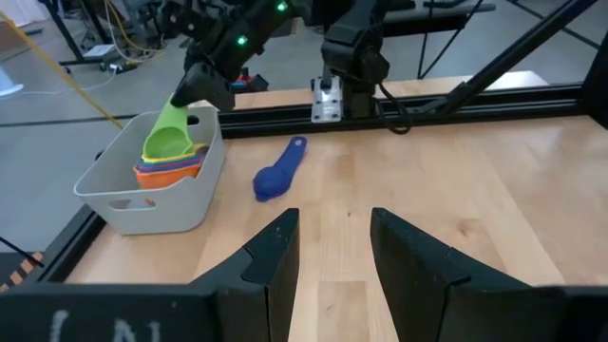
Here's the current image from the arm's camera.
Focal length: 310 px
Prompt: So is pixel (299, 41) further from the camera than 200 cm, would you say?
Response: Yep.

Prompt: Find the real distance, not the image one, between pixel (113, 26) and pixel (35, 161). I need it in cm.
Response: 239 cm.

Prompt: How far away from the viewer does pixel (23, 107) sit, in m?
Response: 3.12 m.

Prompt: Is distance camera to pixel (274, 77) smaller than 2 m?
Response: Nope.

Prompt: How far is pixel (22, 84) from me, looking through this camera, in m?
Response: 3.58 m.

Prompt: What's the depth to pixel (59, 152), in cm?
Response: 235 cm.

